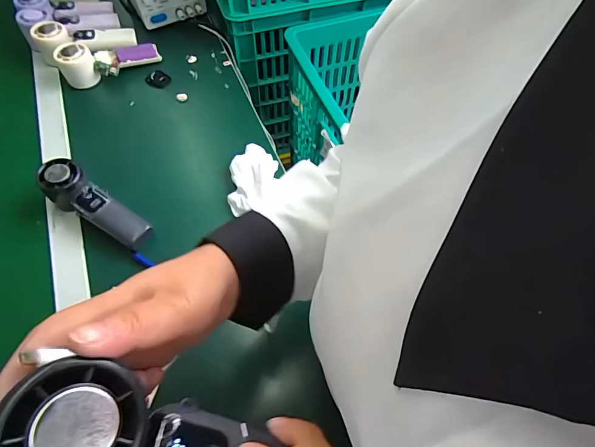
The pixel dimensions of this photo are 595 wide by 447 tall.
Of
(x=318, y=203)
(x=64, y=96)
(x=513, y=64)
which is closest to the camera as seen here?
(x=513, y=64)

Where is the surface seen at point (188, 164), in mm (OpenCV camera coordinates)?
(-201, -109, 680)

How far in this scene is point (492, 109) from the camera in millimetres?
155

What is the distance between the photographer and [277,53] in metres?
0.75

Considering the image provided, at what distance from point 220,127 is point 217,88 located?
0.220 ft

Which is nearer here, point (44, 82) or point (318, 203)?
point (318, 203)

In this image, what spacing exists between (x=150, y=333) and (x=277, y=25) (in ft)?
2.20

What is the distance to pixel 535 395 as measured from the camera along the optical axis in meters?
0.12

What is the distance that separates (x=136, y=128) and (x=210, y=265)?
0.51m

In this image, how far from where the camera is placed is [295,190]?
0.30m

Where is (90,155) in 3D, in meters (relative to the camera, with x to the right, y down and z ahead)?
(-0.360, -0.119, 0.642)

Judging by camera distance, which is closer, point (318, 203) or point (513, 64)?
point (513, 64)

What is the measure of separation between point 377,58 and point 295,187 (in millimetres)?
135

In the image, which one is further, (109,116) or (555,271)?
(109,116)

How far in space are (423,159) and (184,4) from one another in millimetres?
717

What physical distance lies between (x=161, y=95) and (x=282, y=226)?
0.49 m

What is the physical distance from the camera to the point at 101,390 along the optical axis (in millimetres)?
153

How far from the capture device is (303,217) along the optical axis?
0.913ft

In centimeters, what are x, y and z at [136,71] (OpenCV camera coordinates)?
(-28.9, -27.2, 66.3)

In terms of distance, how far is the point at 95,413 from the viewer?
0.15m

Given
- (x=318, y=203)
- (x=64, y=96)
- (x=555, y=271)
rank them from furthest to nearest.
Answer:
(x=64, y=96), (x=318, y=203), (x=555, y=271)

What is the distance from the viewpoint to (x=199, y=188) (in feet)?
2.29

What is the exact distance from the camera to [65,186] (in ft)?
1.60
